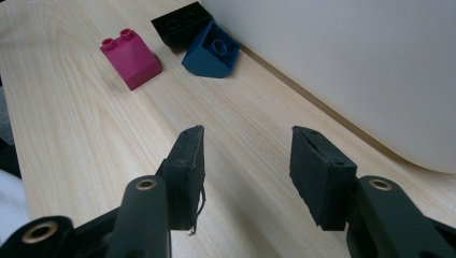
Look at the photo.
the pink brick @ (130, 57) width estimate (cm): 3
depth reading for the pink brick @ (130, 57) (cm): 19
